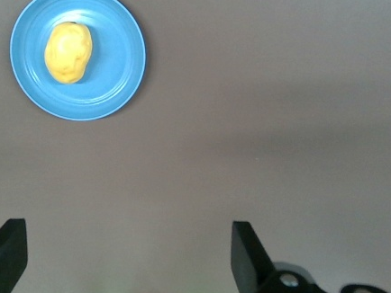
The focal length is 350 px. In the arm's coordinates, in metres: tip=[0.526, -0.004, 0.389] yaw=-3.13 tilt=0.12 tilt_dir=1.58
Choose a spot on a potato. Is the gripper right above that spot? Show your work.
Potato: pixel (69, 51)
Where the gripper would land: (145, 80)
Error right in the picture ≈ -0.103 m
Error up in the picture ≈ 0.052 m
Picture right, in the arm's axes = (cos(yaw), sin(yaw)) = (cos(-3.13), sin(-3.13)) = (-1.000, -0.012)
Picture up, in the arm's axes = (-sin(yaw), cos(yaw)) = (0.012, -1.000)
Move = error right × picture right + error up × picture up = -0.103 × (-1.000, -0.012) + 0.052 × (0.012, -1.000) = (0.104, -0.051) m
New position = tip + move = (0.526, -0.004) + (0.104, -0.051) = (0.630, -0.055) m
Length of the move = √(0.104² + (-0.051)²) = 0.116 m
Lined up (within 0.02 m)? 0.116 ≥ 0.02, so no
